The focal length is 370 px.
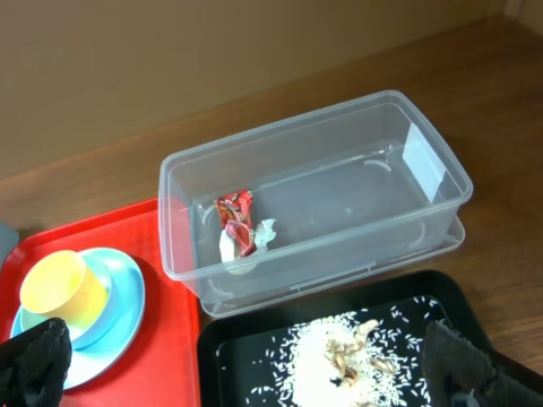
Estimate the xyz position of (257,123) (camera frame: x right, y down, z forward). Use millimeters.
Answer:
(-25, -137, 629)

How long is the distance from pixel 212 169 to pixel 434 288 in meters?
0.300

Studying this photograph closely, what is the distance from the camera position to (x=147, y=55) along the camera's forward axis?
58.2 cm

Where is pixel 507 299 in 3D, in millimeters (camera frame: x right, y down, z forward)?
(240, 97, 389)

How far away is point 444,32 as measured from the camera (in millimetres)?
687

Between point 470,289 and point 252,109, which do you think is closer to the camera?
point 470,289

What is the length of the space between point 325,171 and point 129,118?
1.228 ft

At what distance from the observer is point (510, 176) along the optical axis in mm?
477

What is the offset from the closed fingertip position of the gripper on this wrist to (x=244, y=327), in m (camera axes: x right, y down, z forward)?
(-0.023, 0.102, 0.310)

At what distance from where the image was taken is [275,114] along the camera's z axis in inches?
25.02

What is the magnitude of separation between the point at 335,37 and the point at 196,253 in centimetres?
44.4

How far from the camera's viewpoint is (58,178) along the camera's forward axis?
64.5 cm

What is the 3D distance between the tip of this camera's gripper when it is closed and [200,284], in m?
0.295

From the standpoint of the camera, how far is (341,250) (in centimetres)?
38.2

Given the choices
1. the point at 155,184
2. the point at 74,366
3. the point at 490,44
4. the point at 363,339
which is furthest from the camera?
the point at 490,44

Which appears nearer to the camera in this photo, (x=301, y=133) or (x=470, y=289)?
(x=470, y=289)

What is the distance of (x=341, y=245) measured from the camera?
37.2cm

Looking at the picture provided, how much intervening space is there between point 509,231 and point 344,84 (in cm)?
35.5

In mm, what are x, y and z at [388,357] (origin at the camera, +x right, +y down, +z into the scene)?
(115, 153, 371)

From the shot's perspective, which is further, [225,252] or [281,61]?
[281,61]

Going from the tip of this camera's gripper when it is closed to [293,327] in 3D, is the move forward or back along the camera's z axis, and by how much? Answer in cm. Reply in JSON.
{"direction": "forward", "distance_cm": 31.1}

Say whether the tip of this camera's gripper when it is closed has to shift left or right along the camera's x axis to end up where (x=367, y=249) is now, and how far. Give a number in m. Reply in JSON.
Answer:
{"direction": "right", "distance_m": 0.109}

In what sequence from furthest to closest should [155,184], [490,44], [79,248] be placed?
[490,44] → [155,184] → [79,248]

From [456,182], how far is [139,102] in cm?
51.8

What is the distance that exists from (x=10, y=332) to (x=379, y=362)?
463 millimetres

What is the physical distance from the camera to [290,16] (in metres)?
0.594

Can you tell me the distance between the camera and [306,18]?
0.604 metres
